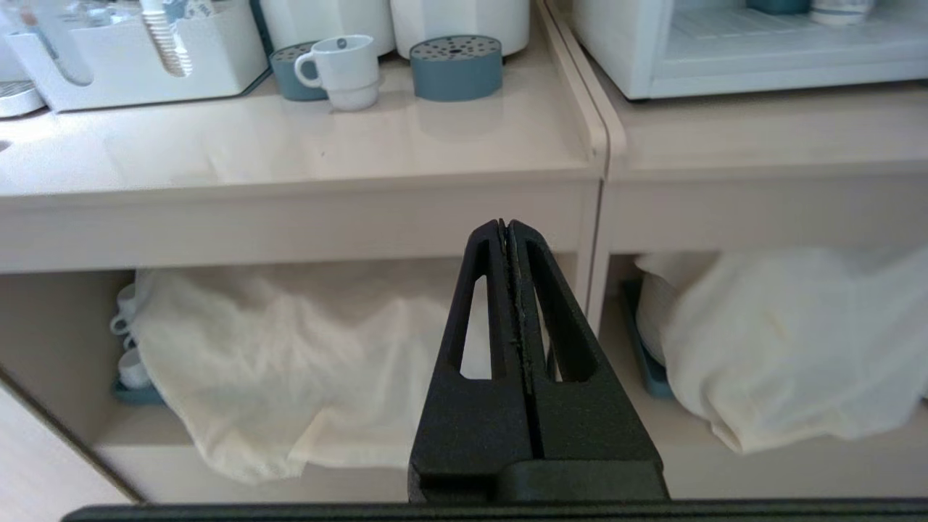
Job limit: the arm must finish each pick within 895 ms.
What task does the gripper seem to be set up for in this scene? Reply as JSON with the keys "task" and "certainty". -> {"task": "possibly handling items at a counter with cups", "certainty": "low"}
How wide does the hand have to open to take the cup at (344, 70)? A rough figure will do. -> ~10 cm
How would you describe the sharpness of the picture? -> The picture looks somewhat soft and blurry rather than crisp.
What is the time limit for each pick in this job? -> 895 ms
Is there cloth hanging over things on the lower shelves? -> Yes, pale cloth is draped over things on the lower shelves.
